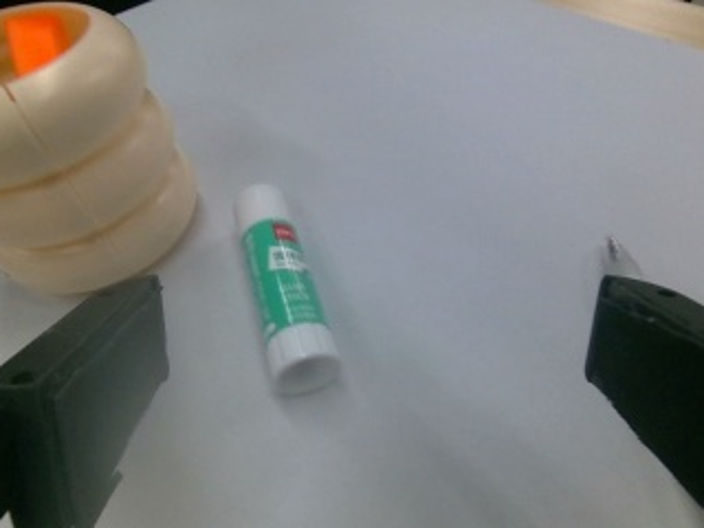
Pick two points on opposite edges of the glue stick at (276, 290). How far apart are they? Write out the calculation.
Real span: about 2.1 cm
Endpoints: (257, 297), (309, 279)
Apparent span = sqrt((309 - 257)^2 + (297 - 279)^2) = 55 px
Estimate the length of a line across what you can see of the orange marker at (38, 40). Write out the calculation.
Real span: about 2.3 cm
Endpoints: (11, 48), (64, 33)
Apparent span = sqrt((64 - 11)^2 + (48 - 33)^2) = 55 px
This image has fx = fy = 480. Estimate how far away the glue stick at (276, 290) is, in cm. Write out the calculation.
Depth = focal length * real span / apparent span = 480 * 2.1 / 55 = 18.3 cm
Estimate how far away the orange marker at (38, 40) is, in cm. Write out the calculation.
Depth = focal length * real span / apparent span = 480 * 2.3 / 55 = 20.1 cm
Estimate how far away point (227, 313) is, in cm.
20.9
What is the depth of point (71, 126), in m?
0.17
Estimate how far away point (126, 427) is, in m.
0.08
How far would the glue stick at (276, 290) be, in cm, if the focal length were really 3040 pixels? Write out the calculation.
Depth = focal length * real span / apparent span = 3040 * 2.1 / 55 = 116.1 cm
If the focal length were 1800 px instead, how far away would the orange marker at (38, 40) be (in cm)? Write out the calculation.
Depth = focal length * real span / apparent span = 1800 * 2.3 / 55 = 75.3 cm
